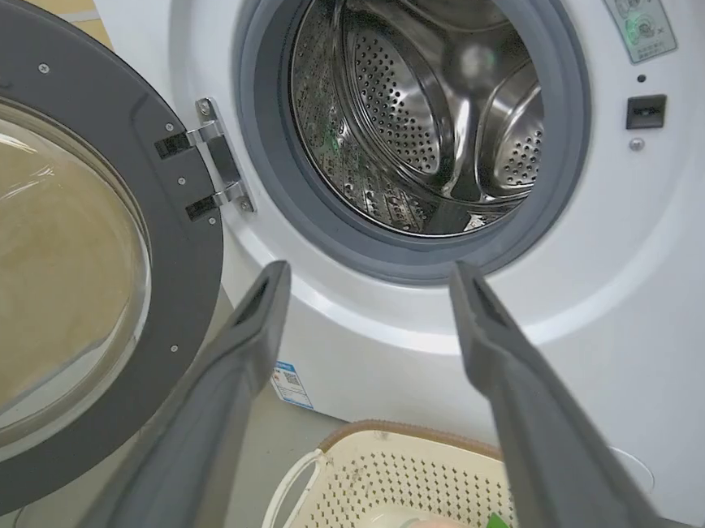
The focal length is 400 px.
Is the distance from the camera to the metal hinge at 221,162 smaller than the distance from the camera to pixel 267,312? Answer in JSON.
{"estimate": false}

